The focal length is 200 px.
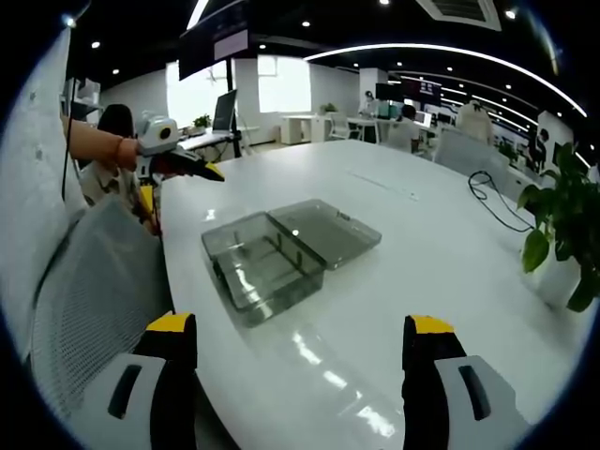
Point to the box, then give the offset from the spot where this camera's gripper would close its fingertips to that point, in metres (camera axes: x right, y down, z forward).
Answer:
[258, 263], offset (-0.068, -0.010, 0.166)

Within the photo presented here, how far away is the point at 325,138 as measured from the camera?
3623mm

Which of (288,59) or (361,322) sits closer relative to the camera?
(361,322)

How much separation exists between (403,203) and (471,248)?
20.6 centimetres

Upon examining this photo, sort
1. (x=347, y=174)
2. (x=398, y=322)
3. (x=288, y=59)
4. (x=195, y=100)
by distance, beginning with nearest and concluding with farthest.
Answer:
1. (x=398, y=322)
2. (x=347, y=174)
3. (x=195, y=100)
4. (x=288, y=59)

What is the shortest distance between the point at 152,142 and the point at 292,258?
310 millimetres

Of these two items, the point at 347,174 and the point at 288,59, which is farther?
the point at 288,59

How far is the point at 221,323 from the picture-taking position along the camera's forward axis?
0.676 feet

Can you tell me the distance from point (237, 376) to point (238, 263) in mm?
171

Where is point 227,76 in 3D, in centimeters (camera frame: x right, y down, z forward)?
(-39.9, -83.2, 78.6)

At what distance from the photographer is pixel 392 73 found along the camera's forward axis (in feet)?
13.641

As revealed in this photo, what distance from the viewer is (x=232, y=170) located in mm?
699

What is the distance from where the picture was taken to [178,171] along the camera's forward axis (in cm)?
32.2

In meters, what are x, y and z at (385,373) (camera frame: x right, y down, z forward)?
(0.087, 0.147, 0.149)

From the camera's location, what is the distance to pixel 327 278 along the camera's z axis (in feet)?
0.877

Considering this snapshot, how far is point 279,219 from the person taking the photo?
34.0 cm

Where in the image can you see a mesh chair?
[104, 272]

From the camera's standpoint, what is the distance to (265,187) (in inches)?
21.26

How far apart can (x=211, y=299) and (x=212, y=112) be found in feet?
16.388
